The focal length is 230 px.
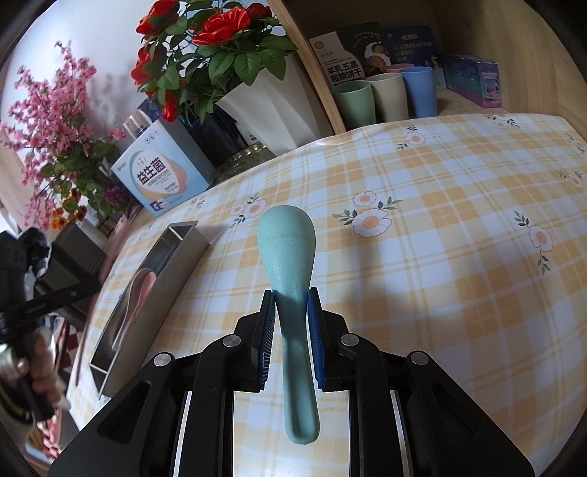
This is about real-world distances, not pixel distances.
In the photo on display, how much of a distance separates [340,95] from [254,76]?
0.153m

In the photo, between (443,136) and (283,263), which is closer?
(283,263)

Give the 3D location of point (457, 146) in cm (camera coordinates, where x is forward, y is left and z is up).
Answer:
(22.4, -22.7, 13.1)

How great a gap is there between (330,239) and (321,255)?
20 millimetres

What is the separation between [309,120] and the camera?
1.159ft

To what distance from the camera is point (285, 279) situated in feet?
0.406

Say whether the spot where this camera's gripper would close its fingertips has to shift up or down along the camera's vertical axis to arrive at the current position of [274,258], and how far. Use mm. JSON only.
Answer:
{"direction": "up", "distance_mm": 28}

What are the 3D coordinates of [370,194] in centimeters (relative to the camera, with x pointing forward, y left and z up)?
(24.0, -9.1, 5.5)

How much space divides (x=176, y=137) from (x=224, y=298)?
1.484 feet

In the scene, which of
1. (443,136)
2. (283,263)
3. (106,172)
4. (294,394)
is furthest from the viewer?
(106,172)

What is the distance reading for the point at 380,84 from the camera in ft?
0.976

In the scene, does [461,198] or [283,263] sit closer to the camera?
[283,263]

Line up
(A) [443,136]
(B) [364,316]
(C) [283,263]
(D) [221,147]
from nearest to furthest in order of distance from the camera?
(C) [283,263] → (B) [364,316] → (A) [443,136] → (D) [221,147]

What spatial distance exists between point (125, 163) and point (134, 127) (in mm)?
139

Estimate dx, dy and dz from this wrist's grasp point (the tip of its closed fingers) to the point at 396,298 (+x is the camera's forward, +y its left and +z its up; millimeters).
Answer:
(24, -79, -5)

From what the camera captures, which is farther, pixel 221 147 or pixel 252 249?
pixel 221 147

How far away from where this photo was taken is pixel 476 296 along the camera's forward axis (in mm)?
120

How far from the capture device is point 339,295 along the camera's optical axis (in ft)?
0.583

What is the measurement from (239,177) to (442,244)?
37.8 centimetres

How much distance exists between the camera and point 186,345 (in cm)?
21.2

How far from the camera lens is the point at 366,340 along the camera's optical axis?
0.077 metres

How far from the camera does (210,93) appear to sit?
12.05 inches

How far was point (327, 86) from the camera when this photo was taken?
11.00 inches

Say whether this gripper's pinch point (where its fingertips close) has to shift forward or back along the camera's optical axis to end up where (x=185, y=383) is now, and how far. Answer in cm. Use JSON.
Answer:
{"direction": "back", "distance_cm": 6.6}

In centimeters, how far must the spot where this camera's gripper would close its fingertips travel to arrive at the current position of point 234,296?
11.8

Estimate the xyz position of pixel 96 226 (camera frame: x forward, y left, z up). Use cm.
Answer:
(97.3, 113.6, 9.9)

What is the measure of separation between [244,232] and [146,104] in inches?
22.12
